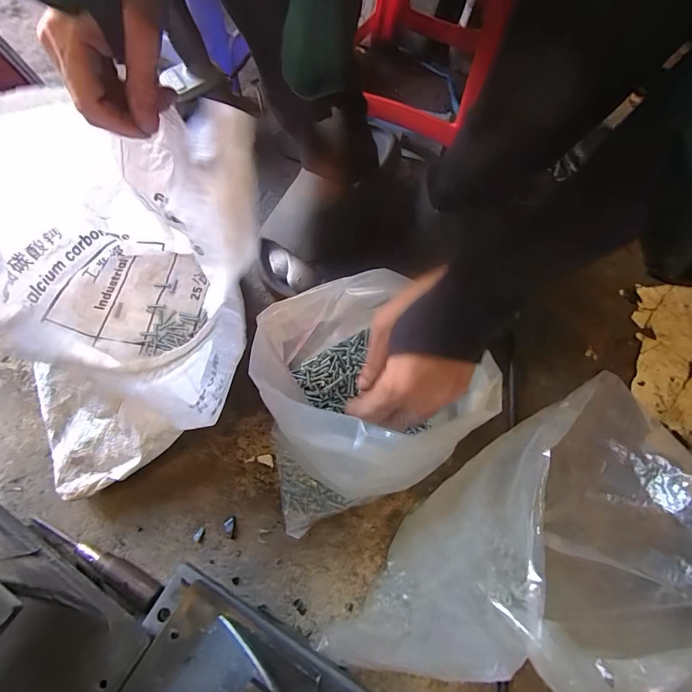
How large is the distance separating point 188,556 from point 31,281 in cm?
34.7

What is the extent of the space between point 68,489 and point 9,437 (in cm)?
12.0

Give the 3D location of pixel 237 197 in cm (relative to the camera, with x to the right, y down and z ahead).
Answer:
(-6.7, -9.2, 23.2)

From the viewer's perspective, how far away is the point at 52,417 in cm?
37.5

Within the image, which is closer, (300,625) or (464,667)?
(464,667)

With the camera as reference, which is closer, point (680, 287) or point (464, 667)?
point (464, 667)

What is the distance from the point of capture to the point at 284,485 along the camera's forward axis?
39.2 cm

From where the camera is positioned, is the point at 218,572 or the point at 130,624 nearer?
the point at 130,624

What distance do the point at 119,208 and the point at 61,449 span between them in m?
0.273

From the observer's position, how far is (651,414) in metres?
0.445

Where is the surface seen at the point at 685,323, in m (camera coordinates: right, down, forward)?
(0.458, -0.031, 0.505)

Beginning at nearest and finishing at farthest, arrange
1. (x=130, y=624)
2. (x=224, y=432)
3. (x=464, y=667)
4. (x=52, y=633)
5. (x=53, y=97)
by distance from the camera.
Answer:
(x=464, y=667)
(x=52, y=633)
(x=130, y=624)
(x=53, y=97)
(x=224, y=432)

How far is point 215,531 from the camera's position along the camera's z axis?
15.00 inches

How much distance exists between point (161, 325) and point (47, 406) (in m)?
0.145

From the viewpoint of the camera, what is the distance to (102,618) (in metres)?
0.277

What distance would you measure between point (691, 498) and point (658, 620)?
0.261ft

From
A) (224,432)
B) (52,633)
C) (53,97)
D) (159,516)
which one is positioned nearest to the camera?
(52,633)

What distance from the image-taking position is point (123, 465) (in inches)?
14.21

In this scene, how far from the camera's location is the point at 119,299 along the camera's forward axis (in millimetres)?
482

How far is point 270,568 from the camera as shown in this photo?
371 mm

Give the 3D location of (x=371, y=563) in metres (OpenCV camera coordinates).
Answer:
(0.025, 0.218, 0.376)

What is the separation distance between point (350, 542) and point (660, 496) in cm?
27.0

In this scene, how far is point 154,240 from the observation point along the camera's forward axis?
0.499m
